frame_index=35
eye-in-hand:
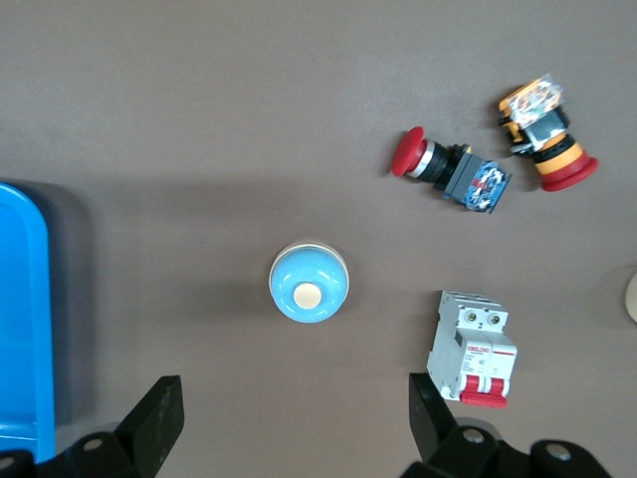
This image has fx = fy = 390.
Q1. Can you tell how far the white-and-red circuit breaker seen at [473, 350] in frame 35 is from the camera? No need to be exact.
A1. around 26 centimeters

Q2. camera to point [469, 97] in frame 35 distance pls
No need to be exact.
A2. around 29 centimeters

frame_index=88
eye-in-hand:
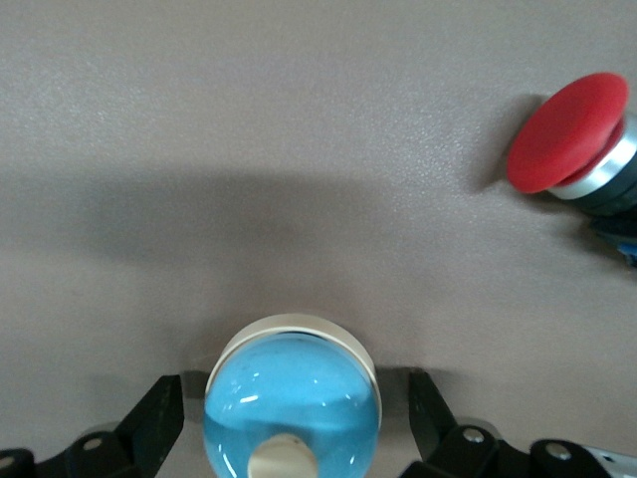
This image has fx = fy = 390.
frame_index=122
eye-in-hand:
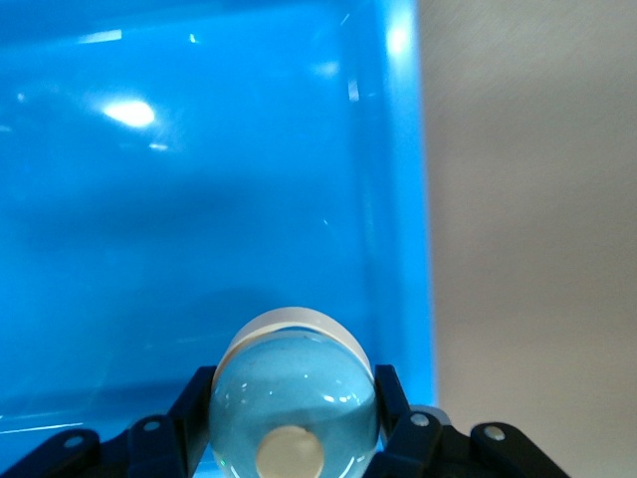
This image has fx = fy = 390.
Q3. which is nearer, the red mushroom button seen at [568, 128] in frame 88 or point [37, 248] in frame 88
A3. the red mushroom button seen at [568, 128] in frame 88

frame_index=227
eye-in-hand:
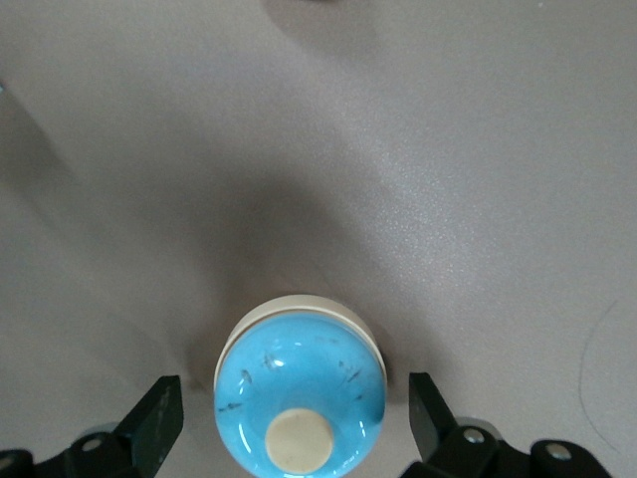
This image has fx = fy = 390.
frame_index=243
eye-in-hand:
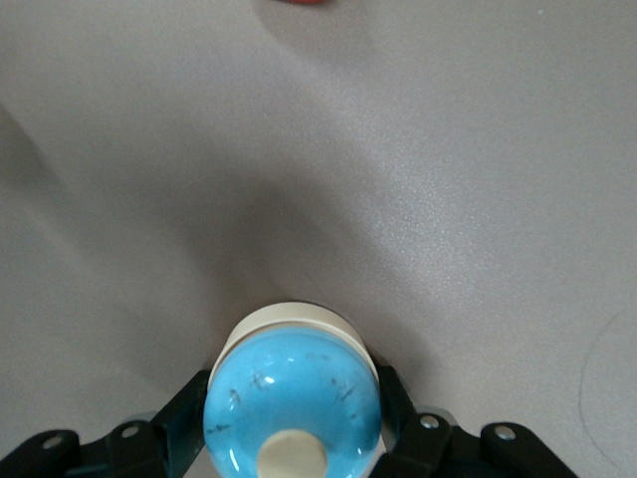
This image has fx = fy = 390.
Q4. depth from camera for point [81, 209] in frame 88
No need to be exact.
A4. around 14 centimeters

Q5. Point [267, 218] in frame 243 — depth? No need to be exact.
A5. around 14 centimeters

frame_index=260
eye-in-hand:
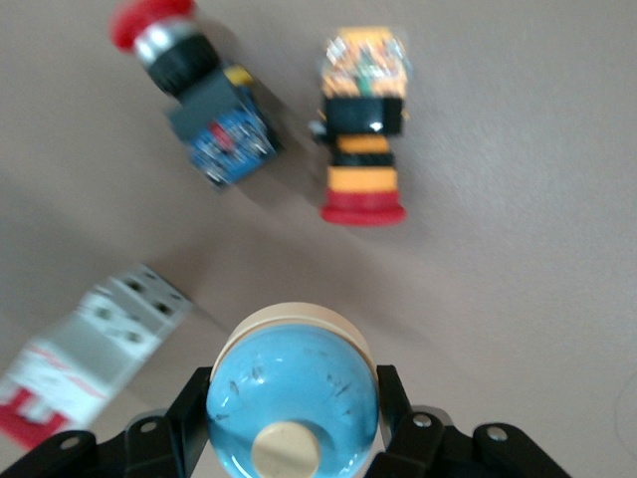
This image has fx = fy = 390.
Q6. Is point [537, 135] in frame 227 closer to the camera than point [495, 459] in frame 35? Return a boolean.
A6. false

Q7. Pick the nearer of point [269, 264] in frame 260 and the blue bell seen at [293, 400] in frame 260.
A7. the blue bell seen at [293, 400] in frame 260

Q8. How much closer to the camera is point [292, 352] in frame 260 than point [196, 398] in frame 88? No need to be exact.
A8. 4 centimeters

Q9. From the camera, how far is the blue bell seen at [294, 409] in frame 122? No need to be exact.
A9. around 12 centimeters

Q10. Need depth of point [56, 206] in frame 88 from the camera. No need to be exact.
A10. around 14 centimeters

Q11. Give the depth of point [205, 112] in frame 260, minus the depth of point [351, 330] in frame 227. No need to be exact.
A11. 3 centimeters

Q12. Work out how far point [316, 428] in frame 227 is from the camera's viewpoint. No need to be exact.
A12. around 11 centimeters

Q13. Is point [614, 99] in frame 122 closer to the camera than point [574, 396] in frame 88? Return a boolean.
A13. false

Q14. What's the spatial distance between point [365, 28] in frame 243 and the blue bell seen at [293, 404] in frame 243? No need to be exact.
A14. around 12 centimeters

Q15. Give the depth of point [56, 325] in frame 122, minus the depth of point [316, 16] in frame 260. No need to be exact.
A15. 5 centimeters

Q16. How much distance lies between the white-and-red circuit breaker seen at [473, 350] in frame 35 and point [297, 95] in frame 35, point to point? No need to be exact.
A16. around 22 centimeters

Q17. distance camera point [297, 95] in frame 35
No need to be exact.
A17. around 29 centimeters

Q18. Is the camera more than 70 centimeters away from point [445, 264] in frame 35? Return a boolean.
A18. false

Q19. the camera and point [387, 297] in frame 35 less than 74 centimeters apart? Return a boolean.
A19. true

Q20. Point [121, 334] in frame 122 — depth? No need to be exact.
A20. around 23 centimeters

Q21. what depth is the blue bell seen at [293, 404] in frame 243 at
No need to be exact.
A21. around 11 centimeters

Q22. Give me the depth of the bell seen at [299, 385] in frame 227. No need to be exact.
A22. around 11 centimeters

